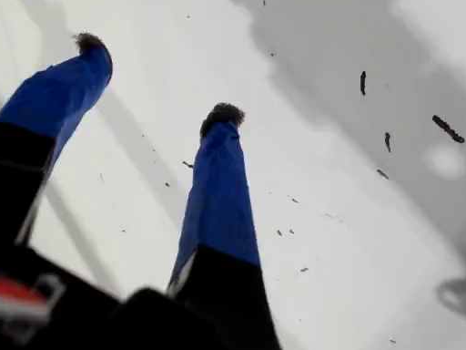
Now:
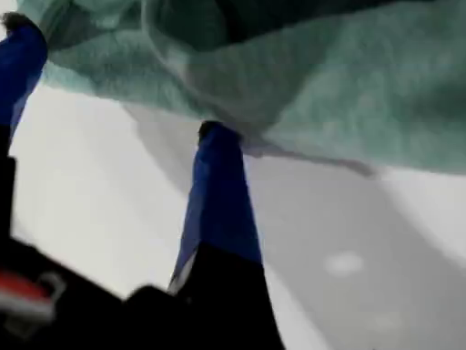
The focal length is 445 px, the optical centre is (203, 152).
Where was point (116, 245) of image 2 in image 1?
[146, 15]
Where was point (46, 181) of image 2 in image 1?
out of view
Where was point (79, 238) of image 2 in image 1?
[122, 22]
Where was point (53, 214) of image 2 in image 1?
[104, 9]
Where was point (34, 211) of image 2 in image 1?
[92, 13]
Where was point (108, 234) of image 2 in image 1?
[140, 8]
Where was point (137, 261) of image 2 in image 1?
[160, 23]
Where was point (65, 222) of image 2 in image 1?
[112, 12]
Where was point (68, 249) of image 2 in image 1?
[115, 38]
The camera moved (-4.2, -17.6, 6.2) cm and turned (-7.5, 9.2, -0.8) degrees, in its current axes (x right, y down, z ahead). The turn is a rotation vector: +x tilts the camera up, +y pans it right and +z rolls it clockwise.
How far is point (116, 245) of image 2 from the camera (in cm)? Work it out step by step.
Same point in image 1: (146, 15)
Lens distortion: small
Corrected for the turn = (146, 15) rotated by (7.5, -9.2, 0.8) degrees = (69, -60)
Shift in y = -60 - 245 = -305 px
Pixels from centre = -60 - 152 = -212 px
Depth = (focal length * move down - pixels from centre * move ahead) / shift = (445 * (-17.6) - (-212) * 6.2) / (-305) = (-7832 - (-1314.4)) / (-305) = -6517.6 / (-305) = 21.4 cm
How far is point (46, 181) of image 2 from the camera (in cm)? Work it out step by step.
Same point in image 1: out of view, so can't triangulate
Estimated depth ~ 22.0 cm
